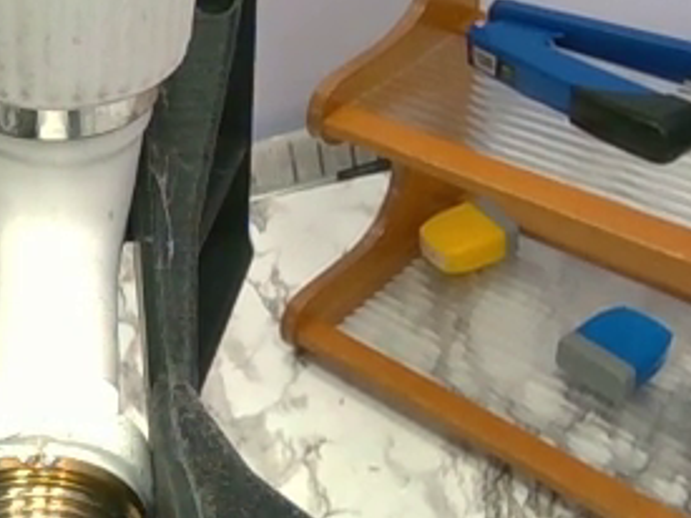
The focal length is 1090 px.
camera depth of point <408, 421> (centimeters): 66.5
farther target (point <368, 21>, point <365, 340>): point <368, 21>
point <26, 172> vs point <177, 121> farther: point <177, 121>
line length point <368, 21> to point <636, 456> (centimeters): 37.2
3D distance between point <408, 421> and point <365, 340> (centimeters): 7.2
